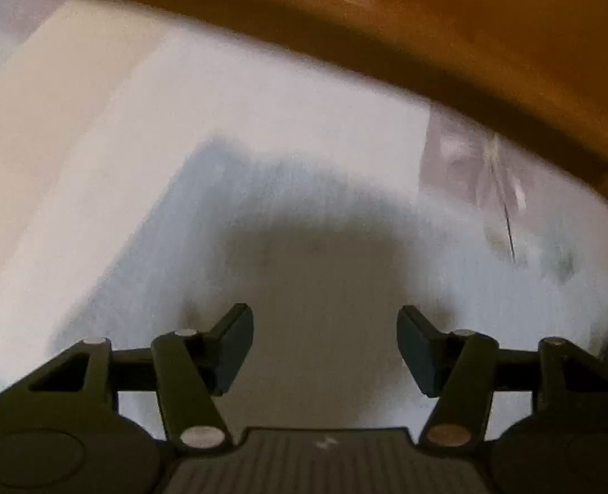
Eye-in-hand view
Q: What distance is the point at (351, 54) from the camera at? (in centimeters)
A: 35.3 centimeters
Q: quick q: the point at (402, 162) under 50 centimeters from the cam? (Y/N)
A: Y
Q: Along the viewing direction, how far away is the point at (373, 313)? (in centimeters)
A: 25.8 centimeters
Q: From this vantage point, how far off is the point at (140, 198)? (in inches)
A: 10.1 inches
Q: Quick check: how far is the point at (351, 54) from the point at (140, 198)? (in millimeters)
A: 228 millimeters
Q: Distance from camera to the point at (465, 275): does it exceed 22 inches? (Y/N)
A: N
